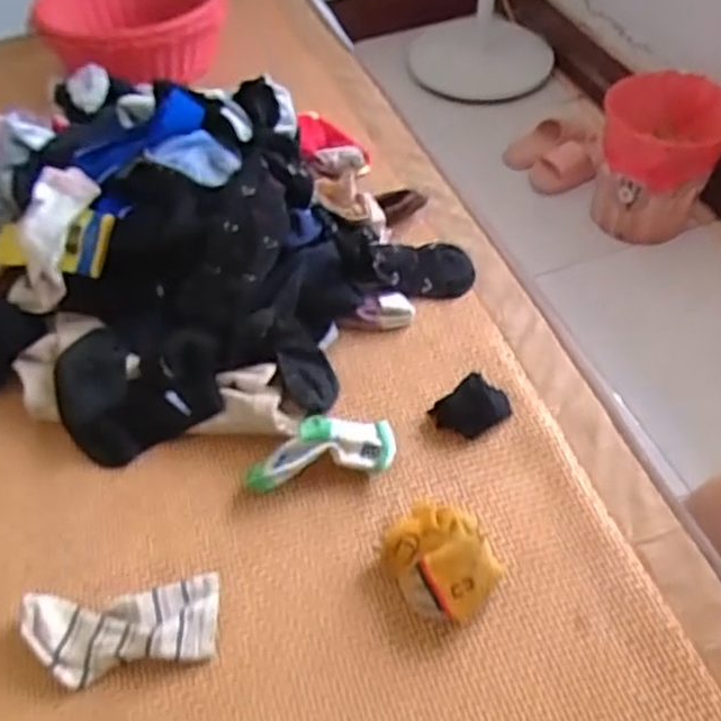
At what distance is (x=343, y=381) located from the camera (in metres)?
0.728

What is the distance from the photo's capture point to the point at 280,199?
72.0 cm

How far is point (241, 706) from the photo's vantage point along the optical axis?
54.3 centimetres

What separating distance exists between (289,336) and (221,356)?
0.227ft

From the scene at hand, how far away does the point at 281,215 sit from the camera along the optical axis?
715 mm

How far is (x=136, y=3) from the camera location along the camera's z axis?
3.854 ft

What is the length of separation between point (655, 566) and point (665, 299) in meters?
0.886

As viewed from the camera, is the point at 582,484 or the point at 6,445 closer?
the point at 582,484

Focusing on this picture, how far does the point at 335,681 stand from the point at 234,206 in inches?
17.19

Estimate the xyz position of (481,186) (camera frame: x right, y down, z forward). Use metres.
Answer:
(0.295, -0.423, 1.775)

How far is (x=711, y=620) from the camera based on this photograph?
552 mm

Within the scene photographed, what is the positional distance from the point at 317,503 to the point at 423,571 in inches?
4.80

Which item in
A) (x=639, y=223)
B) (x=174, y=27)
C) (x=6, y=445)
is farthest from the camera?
(x=639, y=223)

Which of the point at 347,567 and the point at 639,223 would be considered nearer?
the point at 347,567

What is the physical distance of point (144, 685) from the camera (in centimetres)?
55.6

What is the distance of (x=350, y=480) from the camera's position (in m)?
0.651

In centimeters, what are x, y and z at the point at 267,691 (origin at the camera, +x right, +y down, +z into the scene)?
(-7.0, 24.6, 54.9)

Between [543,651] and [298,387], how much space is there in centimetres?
30.9

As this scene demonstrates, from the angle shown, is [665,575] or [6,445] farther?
[6,445]

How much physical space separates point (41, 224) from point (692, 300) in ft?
3.674

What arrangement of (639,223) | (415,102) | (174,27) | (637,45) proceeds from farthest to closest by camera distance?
(415,102) > (637,45) > (639,223) > (174,27)

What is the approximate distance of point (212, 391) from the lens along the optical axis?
2.169ft

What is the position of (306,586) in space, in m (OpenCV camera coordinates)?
(-0.044, 0.183, 0.597)
